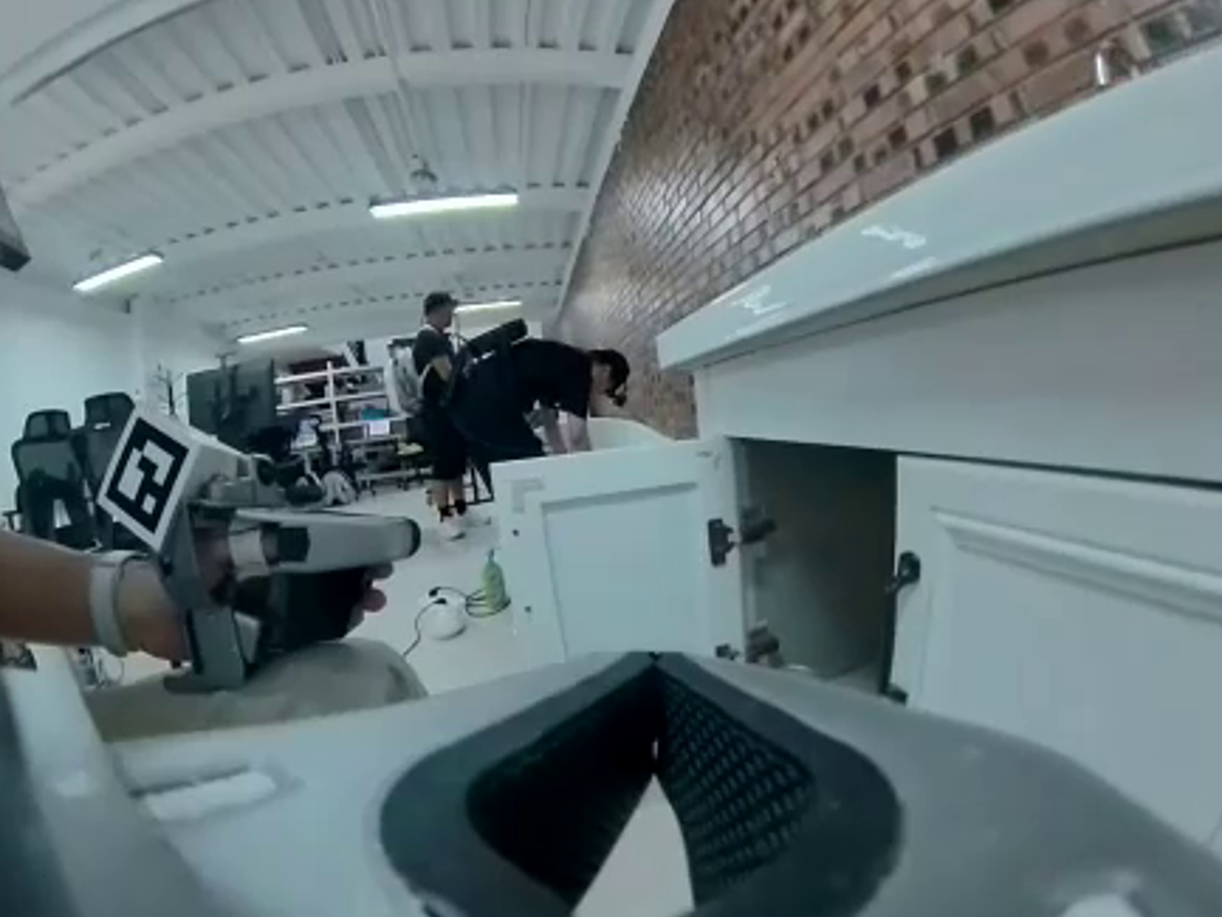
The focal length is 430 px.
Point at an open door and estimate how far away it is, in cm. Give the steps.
Position in the image: (613, 548)
Edge pixels: (499, 560), (736, 545)
Size in pixels = sqrt((736 - 499)**2 + (560 - 545)**2) = 237 px
Physical size ~ 29.1 cm
Distance from the camera = focal length * physical size / size in pixels = 430 * 29.1 / 237 = 52.8 cm
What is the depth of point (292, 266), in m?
3.71
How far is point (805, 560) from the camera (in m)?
0.58
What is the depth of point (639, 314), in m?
2.42
